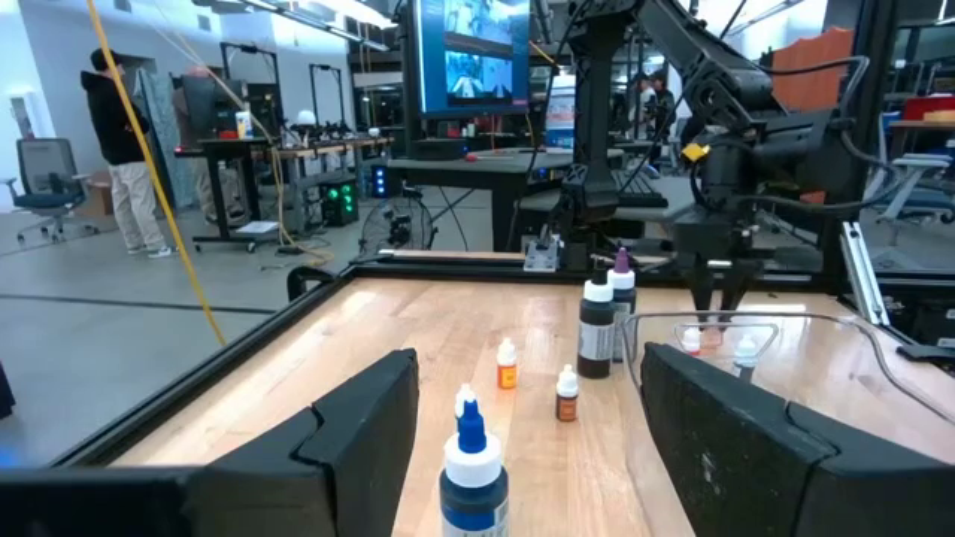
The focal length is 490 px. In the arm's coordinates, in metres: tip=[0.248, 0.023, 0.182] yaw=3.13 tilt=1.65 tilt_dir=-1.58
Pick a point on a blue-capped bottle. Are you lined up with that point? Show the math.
Blue-capped bottle: at (472, 475)
Going straight down, the gripper lands: below the image
Gap right in the image ≈ -0.017 m
Gap up in the image ≈ 0.093 m
Image right, in the arm's axes = (cos(yaw), sin(yaw)) = (cos(3.13), sin(3.13)) = (-1.000, 0.012)
Image up, in the arm's axes = (-sin(yaw), cos(yaw)) = (-0.012, -1.000)
Move = gap right · image right + gap up · image up = -0.017 · (-1.000, 0.012) + 0.093 · (-0.012, -1.000) = (0.016, -0.093) m
Goal = tip + move = (0.248, 0.023) + (0.016, -0.093) = (0.264, -0.070) m
Length of the move = √(0.016² + (-0.093)²) = 0.094 m
Lined up (within 0.02 m)? 0.094 ≥ 0.02, so no
